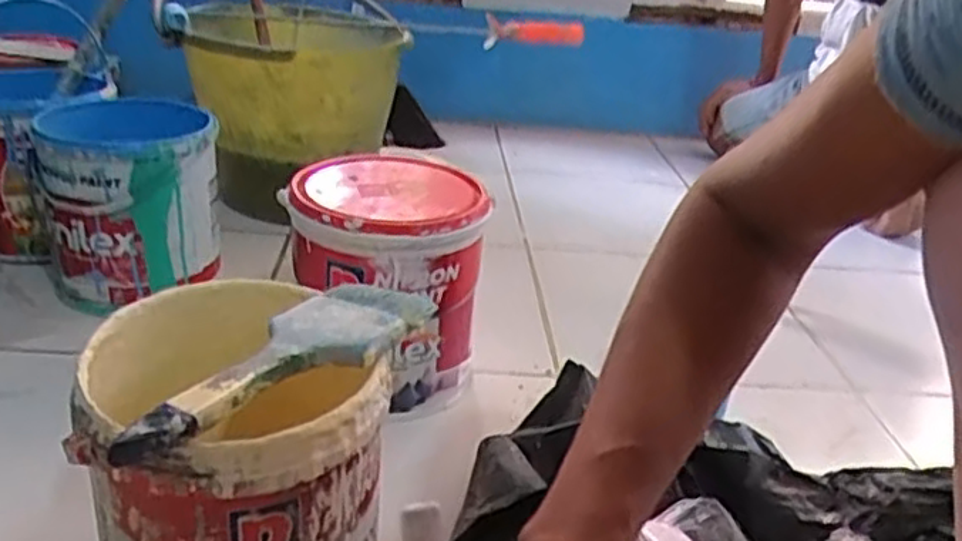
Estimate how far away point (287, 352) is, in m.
0.445
